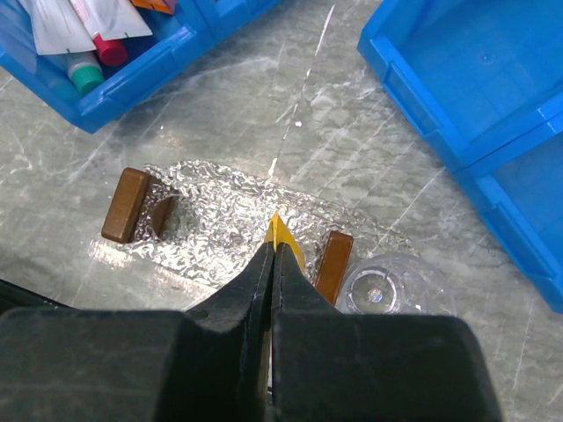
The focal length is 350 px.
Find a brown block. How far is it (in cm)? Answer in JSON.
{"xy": [339, 245], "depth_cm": 25.9}
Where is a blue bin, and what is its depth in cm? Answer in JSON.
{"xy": [200, 24], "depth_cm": 30.8}
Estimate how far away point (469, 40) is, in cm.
35.5
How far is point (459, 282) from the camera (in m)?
0.335
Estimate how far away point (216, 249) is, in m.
0.346
